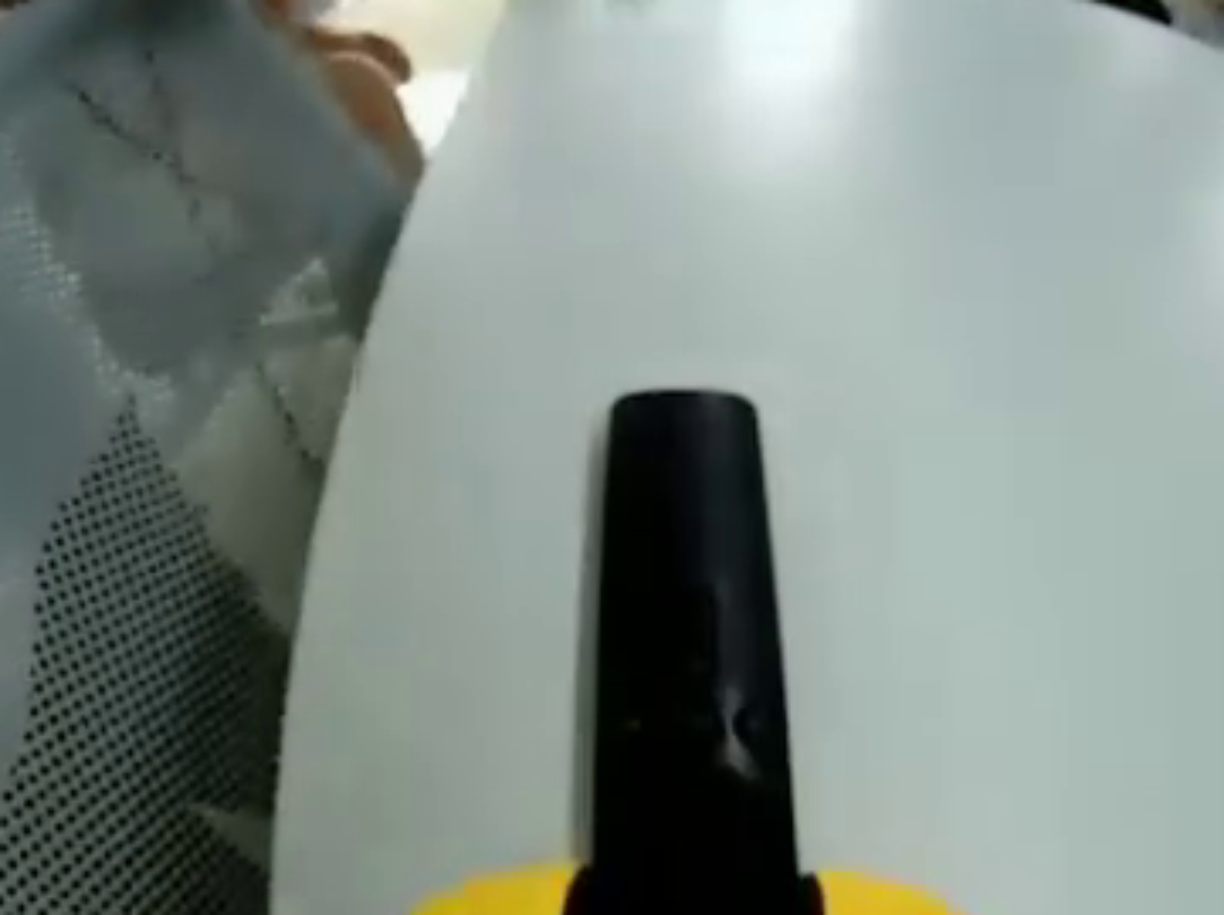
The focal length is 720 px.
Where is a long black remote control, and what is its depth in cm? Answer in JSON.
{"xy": [700, 903], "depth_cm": 10.5}
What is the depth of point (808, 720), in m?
0.143
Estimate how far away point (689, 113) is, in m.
0.282
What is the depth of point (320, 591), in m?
0.155
